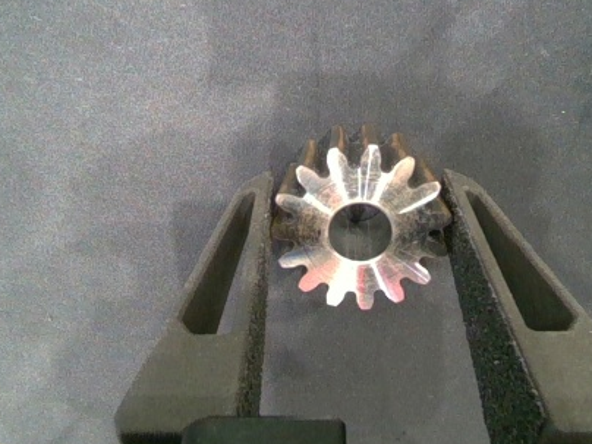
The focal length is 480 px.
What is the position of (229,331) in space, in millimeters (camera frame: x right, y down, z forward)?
(-10, 17, 76)

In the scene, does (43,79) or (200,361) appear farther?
(43,79)

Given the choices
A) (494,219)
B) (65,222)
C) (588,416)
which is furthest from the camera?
(65,222)

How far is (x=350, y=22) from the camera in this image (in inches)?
4.51

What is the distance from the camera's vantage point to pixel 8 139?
0.14m

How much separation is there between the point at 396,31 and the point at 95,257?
0.11 meters

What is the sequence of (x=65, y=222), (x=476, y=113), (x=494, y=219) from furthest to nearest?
(x=65, y=222) > (x=476, y=113) > (x=494, y=219)

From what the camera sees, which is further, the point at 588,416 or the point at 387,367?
the point at 387,367

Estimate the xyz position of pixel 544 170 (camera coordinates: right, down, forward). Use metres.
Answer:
(0.066, -0.014, 0.124)

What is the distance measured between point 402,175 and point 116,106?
7.9cm

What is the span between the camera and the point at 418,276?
0.370ft

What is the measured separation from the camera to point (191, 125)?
129mm

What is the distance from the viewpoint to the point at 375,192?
4.15 inches

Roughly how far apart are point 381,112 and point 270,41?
0.03 meters

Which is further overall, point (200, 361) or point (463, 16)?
point (463, 16)

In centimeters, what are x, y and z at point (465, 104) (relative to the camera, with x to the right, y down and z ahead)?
(4.3, -3.0, 11.9)

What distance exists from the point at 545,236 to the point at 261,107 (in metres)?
0.09

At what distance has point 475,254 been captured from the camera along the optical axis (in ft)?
0.30

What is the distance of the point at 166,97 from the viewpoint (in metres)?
0.13

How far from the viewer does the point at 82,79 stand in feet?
0.42

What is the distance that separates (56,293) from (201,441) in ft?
0.39

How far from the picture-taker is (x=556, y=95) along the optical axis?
11.6 centimetres

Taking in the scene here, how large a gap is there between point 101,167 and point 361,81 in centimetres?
7.7
